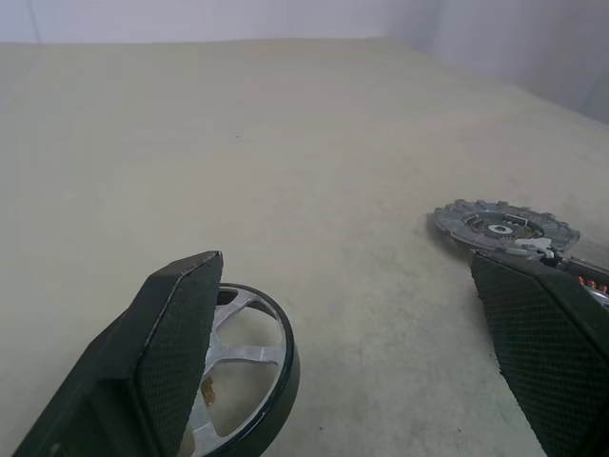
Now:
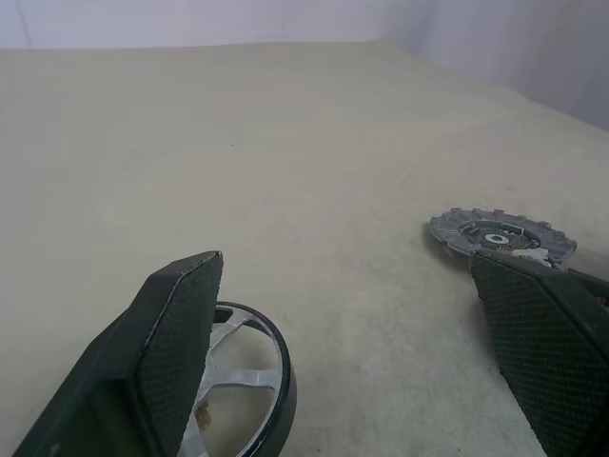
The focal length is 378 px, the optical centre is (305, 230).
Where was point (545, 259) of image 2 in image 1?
[548, 248]
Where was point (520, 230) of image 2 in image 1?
[524, 221]
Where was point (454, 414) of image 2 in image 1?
[455, 397]
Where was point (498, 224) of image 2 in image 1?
[501, 215]
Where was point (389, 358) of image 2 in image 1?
[392, 342]
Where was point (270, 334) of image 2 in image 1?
[274, 314]
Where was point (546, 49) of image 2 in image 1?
[551, 48]
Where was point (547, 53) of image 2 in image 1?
[552, 51]
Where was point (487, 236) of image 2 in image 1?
[491, 227]
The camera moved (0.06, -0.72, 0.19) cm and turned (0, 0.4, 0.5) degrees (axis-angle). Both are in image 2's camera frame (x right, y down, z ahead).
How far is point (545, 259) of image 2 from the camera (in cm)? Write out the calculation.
Match in image 1: (548, 248)
Lens distortion: small
With the camera's turn undone = (548, 248) rotated by (0, -0.4, -0.5) degrees = (544, 246)
Shift in y = 246 - 259 = -13 px
Pixels from centre = 246 - 230 = 16 px
Depth = (focal length · move down - pixels from centre · move ahead) / shift = (378 · (-0.72) - 16 · 0.19) / (-13) = (-272.16 - 3.04) / (-13) = -275.2 / (-13) = 21.2 cm
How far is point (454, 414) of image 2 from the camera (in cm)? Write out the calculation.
Match in image 1: (455, 397)
Lens distortion: small
With the camera's turn undone = (455, 397) rotated by (0, -0.4, -0.5) degrees = (453, 395)
Shift in y = 395 - 414 = -19 px
Pixels from centre = 395 - 230 = 165 px
Depth = (focal length · move down - pixels from centre · move ahead) / shift = (378 · (-0.72) - 165 · 0.19) / (-19) = (-272.16 - 31.35) / (-19) = -303.51 / (-19) = 16.0 cm
